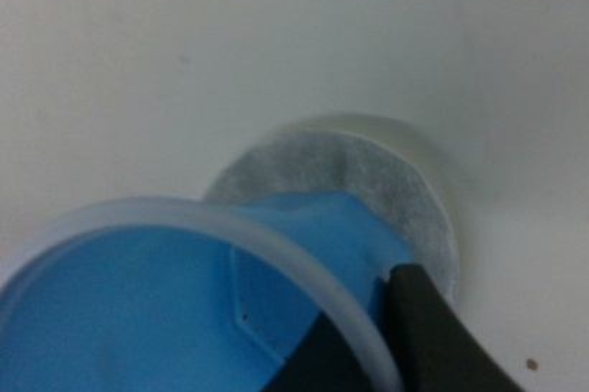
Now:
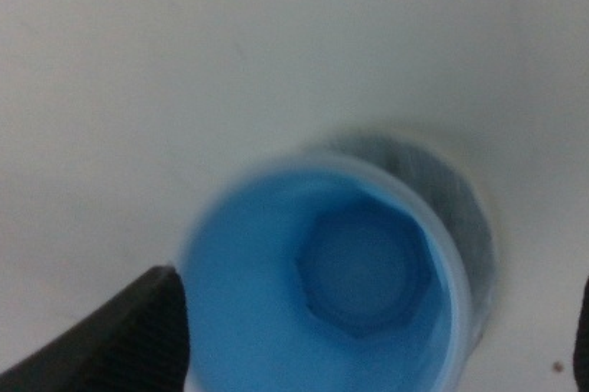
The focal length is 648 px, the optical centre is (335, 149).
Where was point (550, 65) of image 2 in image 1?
[497, 46]
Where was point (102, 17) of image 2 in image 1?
[41, 33]
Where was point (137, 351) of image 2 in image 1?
on the gripper
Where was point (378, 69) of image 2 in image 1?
[320, 64]
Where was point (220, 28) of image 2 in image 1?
[158, 34]
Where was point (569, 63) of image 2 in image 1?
[516, 43]
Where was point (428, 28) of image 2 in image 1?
[368, 17]
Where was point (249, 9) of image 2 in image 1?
[185, 12]
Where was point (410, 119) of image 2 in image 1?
[356, 114]
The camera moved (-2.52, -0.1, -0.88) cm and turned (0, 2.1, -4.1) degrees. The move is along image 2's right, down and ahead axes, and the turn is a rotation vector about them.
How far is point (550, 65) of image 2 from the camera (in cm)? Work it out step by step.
Match in image 1: (497, 46)
Lens distortion: small
Without the rotation = (497, 46) rotated by (0, -2.1, 4.1) degrees = (479, 58)
Shift in x = 479 - 550 = -71 px
Pixels from centre = 479 - 335 = 144 px
Depth = (focal length * move right - pixels from centre * move ahead) / shift = (648 * (-2.52) - 144 * (-0.88)) / (-71) = (-1632.96 - (-126.72)) / (-71) = -1506.24 / (-71) = 21.2 cm
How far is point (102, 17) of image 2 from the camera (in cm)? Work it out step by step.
Match in image 1: (41, 33)
Lens distortion: small
Without the rotation = (41, 33) rotated by (0, -2.1, 4.1) degrees = (21, 9)
Shift in x = 21 - 102 = -81 px
Pixels from centre = 21 - 335 = -314 px
Depth = (focal length * move right - pixels from centre * move ahead) / shift = (648 * (-2.52) - (-314) * (-0.88)) / (-81) = (-1632.96 - 276.32) / (-81) = -1909.28 / (-81) = 23.6 cm
